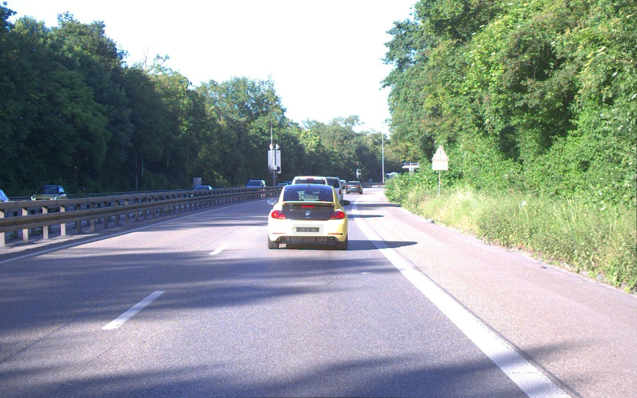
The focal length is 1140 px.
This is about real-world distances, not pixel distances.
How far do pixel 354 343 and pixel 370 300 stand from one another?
3.88m

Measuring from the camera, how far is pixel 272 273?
18.7 meters

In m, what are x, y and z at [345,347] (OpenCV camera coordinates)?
(0.27, 1.39, 10.37)

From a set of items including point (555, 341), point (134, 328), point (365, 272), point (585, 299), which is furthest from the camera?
point (365, 272)

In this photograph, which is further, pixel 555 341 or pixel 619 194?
pixel 619 194

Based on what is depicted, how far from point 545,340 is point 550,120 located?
25799 mm

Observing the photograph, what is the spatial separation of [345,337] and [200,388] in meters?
3.07

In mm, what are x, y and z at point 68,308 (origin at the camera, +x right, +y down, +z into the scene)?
(-2893, 1318, 13241)

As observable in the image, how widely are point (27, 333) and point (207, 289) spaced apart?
4787 mm

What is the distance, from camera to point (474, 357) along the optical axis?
990 centimetres

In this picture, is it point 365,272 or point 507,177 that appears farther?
point 507,177

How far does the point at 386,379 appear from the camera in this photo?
8830mm

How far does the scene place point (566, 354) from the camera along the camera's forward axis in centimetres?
1017

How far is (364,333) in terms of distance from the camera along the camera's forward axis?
37.6ft

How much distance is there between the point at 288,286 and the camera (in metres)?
16.4

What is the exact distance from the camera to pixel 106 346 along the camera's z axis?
10.4m

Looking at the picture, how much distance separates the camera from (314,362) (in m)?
9.47

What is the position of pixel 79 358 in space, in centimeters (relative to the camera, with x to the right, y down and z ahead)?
(-202, 138, 967)

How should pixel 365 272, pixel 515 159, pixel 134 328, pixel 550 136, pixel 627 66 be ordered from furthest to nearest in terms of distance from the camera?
pixel 515 159, pixel 550 136, pixel 627 66, pixel 365 272, pixel 134 328

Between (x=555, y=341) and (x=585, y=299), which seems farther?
(x=585, y=299)

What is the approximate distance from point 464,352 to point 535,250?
49.1ft

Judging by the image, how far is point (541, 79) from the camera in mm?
36692

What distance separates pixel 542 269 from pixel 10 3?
57.8 m
